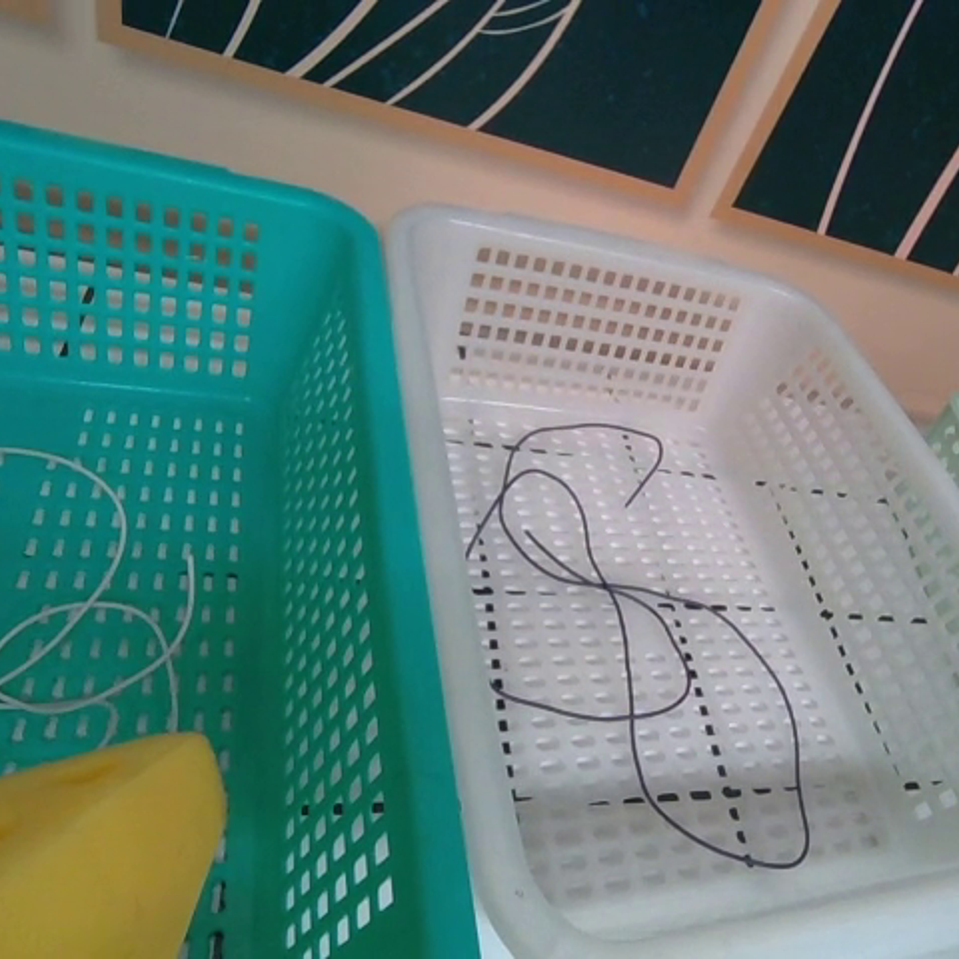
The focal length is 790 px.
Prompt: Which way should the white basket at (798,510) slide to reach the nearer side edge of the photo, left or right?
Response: right

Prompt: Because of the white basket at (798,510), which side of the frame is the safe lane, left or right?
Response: left

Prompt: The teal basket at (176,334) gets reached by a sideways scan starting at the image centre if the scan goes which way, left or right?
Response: left

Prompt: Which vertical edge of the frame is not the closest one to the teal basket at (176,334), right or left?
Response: right

